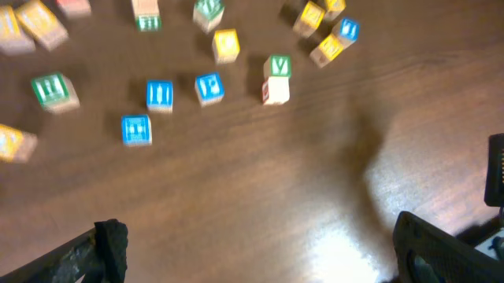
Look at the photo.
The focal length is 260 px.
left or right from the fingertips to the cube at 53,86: left
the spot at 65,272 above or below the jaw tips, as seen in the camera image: below
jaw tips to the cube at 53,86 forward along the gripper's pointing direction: 214 mm
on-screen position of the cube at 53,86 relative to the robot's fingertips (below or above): above
